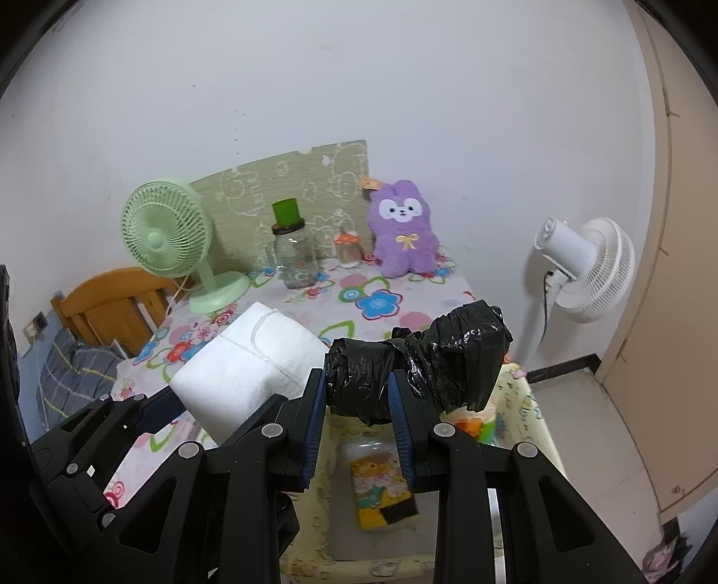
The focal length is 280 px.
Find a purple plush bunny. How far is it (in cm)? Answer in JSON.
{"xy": [397, 219], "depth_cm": 53.6}
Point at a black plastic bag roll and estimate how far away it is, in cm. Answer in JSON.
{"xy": [452, 361], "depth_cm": 12.1}
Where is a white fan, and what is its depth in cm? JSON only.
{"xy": [592, 290], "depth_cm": 46.3}
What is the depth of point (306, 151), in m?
0.55
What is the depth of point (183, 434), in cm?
30.3
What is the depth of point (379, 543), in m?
0.18
